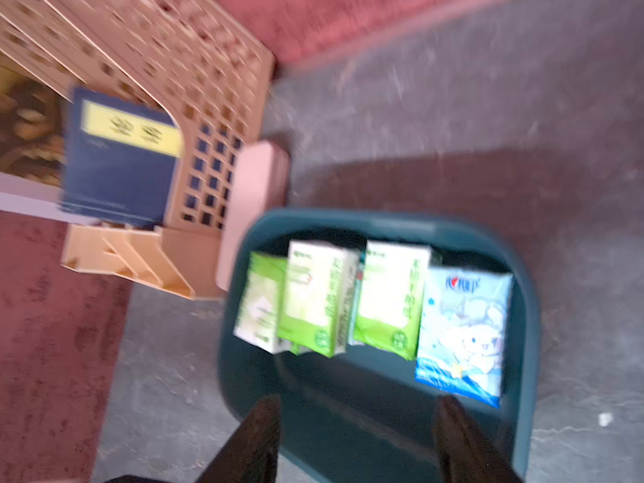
Input: What's the camera depth reading for pixel (293,108)? Report lengths in m. Number only.
Output: 0.384
Input: So how far away from us is pixel (523,159) in this picture? Report lengths in m. Number only.
Output: 0.206
Input: which is nearer, pixel (56,438) or pixel (297,38)
Output: pixel (297,38)
Input: Range to pixel (331,29)? Report lengths in m. Number only.
Output: 0.366
